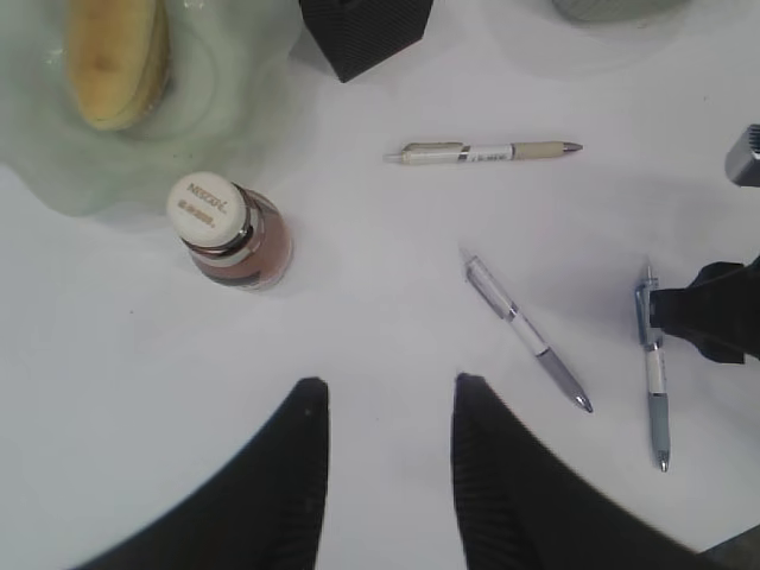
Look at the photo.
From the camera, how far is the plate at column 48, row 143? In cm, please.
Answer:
38.7 cm.
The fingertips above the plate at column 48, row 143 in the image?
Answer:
No.
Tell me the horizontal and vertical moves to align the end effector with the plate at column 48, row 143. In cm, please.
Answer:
22.2 cm left, then 0.9 cm up.
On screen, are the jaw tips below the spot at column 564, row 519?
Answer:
No.
